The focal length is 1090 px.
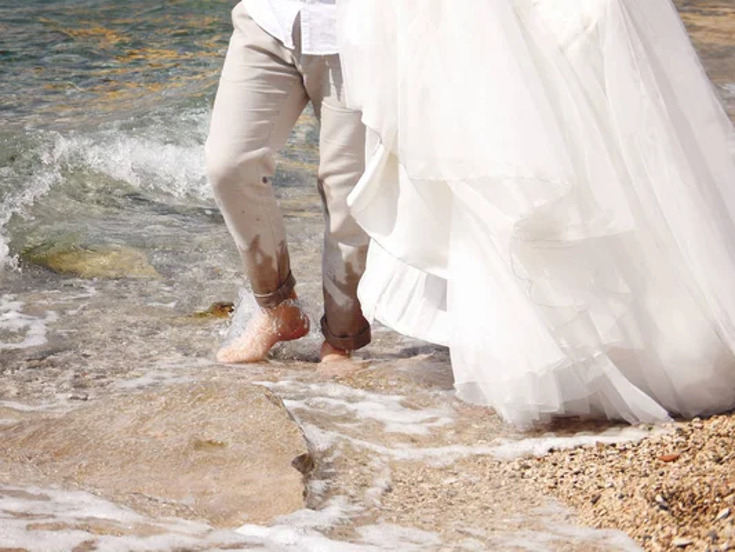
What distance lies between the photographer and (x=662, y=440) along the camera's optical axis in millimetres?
2667

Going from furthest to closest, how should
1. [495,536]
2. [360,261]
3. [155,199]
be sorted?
[155,199]
[360,261]
[495,536]

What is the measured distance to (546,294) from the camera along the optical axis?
263 centimetres

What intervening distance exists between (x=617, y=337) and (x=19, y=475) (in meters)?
1.46

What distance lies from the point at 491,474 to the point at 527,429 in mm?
266

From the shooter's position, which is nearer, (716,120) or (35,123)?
(716,120)

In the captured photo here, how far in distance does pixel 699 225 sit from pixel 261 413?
1.20 meters

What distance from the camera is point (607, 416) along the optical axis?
2858 mm

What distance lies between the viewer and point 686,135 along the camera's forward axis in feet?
9.01

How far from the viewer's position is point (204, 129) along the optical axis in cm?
801

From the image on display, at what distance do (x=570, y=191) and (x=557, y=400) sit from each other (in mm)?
547

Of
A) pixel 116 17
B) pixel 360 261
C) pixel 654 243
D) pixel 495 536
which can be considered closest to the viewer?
pixel 495 536

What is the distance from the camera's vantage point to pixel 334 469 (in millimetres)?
2667

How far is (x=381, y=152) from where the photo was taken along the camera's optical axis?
2.84 m

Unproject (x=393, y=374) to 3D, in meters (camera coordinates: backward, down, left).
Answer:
(-3.48, 0.31, -0.08)

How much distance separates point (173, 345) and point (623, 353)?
1921mm

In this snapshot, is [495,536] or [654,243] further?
[654,243]

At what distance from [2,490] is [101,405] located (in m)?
0.67

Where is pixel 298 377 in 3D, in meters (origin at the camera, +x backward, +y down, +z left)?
(-3.54, 0.33, 0.22)

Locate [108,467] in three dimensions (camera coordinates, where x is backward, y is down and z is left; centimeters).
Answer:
(-262, 46, 62)

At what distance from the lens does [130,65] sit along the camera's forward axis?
9.95 m

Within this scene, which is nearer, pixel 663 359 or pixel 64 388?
pixel 663 359

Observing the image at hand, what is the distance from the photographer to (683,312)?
2.72 m
